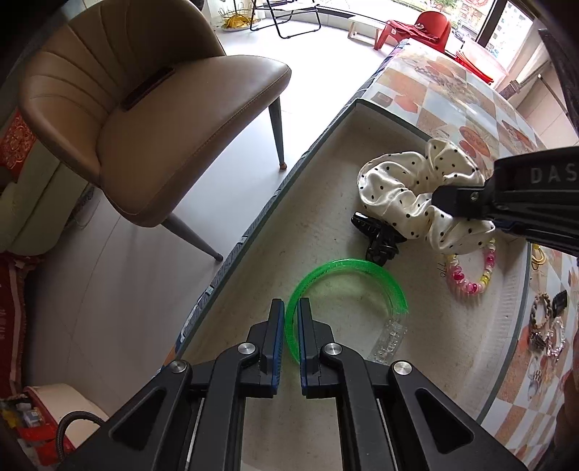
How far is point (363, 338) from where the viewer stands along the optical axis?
0.131m

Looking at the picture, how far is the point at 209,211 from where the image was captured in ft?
2.560

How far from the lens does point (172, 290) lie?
71.3 centimetres

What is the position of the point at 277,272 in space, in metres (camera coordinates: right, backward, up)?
(-0.009, -0.143, -0.016)

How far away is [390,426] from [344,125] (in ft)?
0.605

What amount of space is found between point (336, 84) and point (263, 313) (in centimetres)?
128.7

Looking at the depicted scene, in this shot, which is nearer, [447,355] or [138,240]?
[447,355]

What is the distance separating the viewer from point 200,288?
715 mm

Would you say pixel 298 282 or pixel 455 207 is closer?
pixel 455 207

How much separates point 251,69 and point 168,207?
36.6 centimetres

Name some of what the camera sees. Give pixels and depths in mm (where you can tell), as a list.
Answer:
- shallow beige tray (326, 145): 143 mm
- scrunchie (402, 192): 124 mm
- brown padded chair (145, 120): 353 mm
- translucent green bangle (347, 268)

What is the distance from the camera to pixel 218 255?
713 mm

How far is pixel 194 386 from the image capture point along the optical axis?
2.47 inches

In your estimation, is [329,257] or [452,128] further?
[452,128]

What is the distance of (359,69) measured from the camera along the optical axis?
1.033 metres

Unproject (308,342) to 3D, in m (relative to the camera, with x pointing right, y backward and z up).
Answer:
(0.007, -0.084, -0.038)

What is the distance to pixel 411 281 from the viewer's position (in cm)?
14.0

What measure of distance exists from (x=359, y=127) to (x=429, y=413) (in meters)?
0.195
